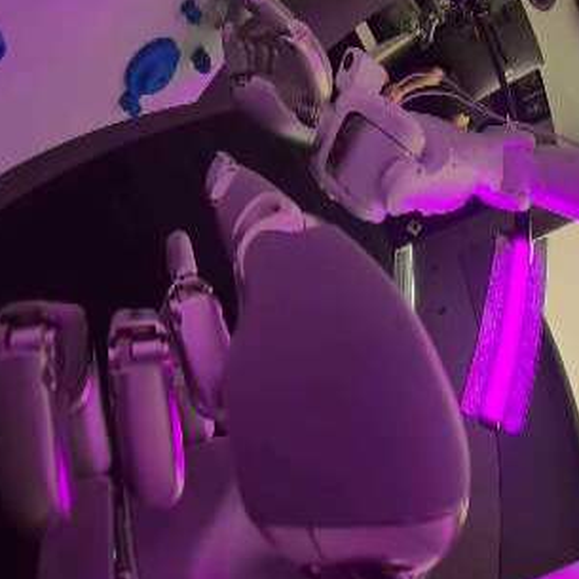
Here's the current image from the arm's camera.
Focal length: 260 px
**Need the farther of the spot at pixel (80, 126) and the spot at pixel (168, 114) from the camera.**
spot at pixel (168, 114)

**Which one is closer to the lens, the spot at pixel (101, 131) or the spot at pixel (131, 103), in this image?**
spot at pixel (131, 103)

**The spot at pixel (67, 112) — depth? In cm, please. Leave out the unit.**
15.2

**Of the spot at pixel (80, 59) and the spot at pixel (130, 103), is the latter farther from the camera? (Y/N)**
Y

